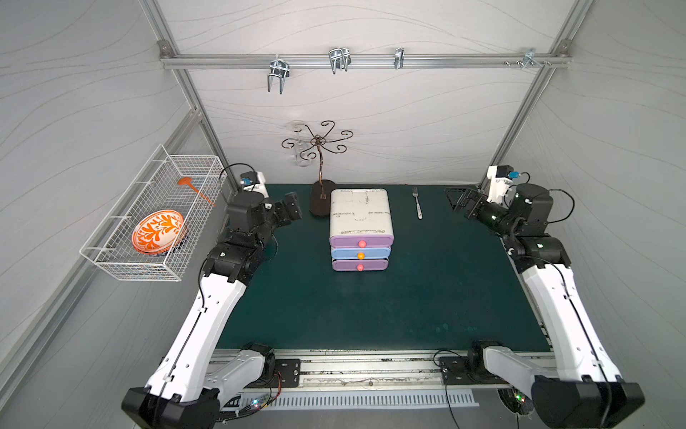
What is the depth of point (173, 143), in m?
0.797
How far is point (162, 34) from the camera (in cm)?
75.3
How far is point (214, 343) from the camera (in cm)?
42.8
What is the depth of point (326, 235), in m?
0.806
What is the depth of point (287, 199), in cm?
62.6
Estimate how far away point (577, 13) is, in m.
0.738
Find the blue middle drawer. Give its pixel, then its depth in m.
(336, 253), 0.865 m
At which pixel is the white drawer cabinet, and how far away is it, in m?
(361, 211), 0.848 m
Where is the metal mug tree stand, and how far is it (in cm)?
(322, 193), 115.0 cm
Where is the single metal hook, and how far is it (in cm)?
(399, 59), 79.9 cm
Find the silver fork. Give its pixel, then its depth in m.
(415, 190), 1.214 m
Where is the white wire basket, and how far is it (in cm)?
(153, 227), 64.3 cm
